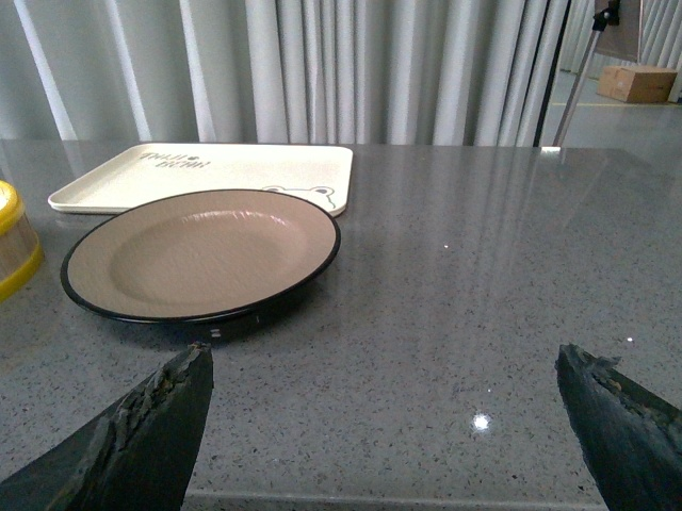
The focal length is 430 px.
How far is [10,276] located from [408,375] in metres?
0.357

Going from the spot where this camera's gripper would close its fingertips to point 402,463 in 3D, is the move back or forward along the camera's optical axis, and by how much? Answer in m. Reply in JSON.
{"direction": "forward", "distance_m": 0.136}

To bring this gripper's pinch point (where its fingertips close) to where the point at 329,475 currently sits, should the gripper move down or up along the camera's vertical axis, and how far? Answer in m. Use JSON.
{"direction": "down", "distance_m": 0.095}

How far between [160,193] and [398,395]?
45.4 centimetres

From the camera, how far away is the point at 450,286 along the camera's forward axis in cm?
38.9

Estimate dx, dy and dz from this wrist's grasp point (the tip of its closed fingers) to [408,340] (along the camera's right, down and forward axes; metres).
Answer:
(0.044, 0.038, 0.226)

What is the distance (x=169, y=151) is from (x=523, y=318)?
2.109 ft

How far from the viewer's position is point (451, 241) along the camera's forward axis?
18.42 inches

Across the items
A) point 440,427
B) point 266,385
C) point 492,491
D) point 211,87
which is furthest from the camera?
point 211,87

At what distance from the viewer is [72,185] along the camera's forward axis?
1.867 feet

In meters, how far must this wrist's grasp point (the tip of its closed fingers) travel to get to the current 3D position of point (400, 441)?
0.173

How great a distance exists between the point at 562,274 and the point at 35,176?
0.749 meters

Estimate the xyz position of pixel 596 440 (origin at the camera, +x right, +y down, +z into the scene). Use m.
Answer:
(0.053, 0.037, 0.087)

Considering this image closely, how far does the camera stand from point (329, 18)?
2.282 feet

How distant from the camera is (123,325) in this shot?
0.343 metres

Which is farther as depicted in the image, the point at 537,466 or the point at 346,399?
the point at 346,399

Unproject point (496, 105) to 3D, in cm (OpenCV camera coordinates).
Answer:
(27.7, -27.9, 75.7)

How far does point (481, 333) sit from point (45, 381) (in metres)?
0.318

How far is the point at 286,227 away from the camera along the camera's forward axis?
421 millimetres

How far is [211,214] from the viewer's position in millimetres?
441

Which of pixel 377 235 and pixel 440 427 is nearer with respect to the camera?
pixel 440 427

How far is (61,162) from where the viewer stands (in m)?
0.717

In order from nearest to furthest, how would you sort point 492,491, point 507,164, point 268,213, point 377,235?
point 492,491 < point 268,213 < point 377,235 < point 507,164

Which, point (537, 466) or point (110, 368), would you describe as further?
point (110, 368)

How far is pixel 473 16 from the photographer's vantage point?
681 mm

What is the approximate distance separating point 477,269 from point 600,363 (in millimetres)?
334

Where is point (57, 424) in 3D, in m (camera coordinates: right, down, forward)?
(-0.176, 0.101, 0.260)
